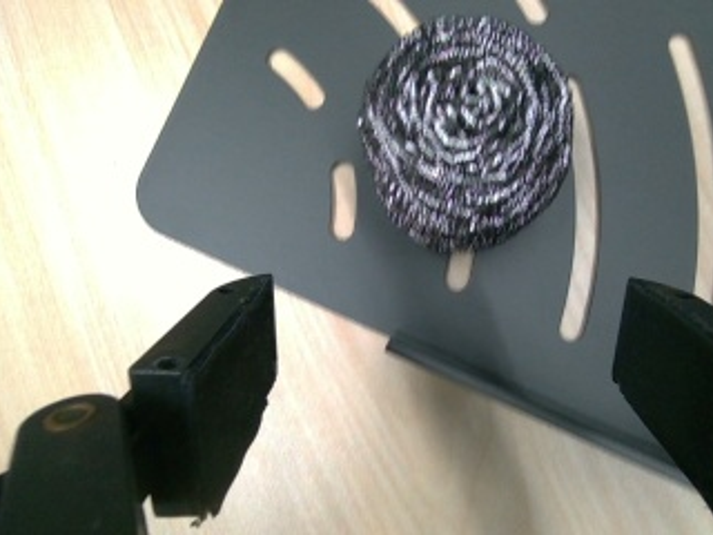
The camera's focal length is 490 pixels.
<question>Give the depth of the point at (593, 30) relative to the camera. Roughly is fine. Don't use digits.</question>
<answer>one hundred fifty-seven millimetres</answer>
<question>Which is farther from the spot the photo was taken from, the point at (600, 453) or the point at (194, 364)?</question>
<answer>the point at (600, 453)</answer>
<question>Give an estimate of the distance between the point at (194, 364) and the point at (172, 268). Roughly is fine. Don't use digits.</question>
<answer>one hundred eight millimetres</answer>
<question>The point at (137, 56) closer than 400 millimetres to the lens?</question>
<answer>yes</answer>
